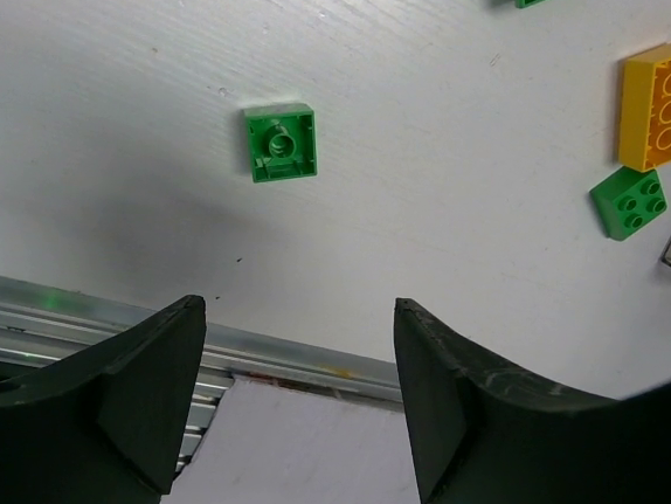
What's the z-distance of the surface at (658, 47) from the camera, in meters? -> 0.268 meters.
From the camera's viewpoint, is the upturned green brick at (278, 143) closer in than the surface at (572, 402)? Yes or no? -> No.
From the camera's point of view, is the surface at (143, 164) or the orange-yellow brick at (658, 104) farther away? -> The orange-yellow brick at (658, 104).
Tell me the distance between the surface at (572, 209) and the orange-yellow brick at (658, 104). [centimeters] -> 7.5 centimeters.
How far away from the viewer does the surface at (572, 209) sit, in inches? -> 12.2 inches.
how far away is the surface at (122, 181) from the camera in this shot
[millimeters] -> 227 millimeters.
